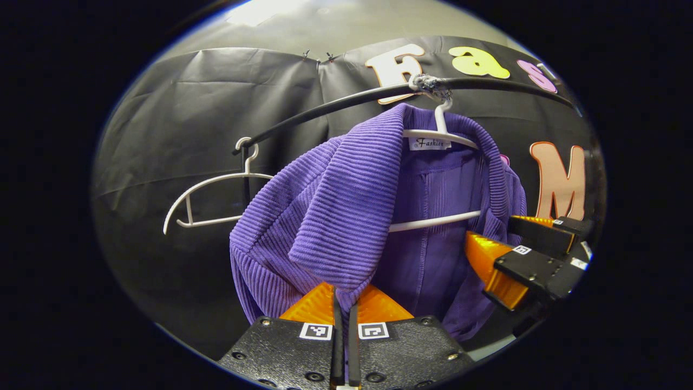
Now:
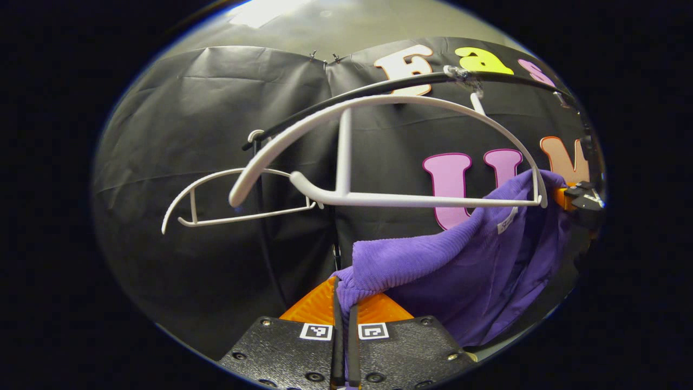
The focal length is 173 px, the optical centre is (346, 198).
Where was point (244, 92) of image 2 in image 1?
[236, 95]
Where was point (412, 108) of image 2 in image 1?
hidden
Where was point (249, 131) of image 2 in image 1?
[237, 138]
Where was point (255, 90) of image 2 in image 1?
[246, 93]
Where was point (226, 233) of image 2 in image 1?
[220, 230]
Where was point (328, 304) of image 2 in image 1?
on the gripper
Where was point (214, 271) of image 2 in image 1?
[210, 264]
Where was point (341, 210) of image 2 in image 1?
hidden
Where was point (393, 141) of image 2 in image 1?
hidden
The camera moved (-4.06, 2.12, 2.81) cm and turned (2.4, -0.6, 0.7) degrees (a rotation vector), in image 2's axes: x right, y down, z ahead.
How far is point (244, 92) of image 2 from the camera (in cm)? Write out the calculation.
In image 1: (236, 95)
Lens distortion: too large to triangulate
Depth by eye ≈ 37.9 cm
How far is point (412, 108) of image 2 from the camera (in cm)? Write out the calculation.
In image 1: hidden, so can't triangulate
Depth by eye ≈ 46.8 cm
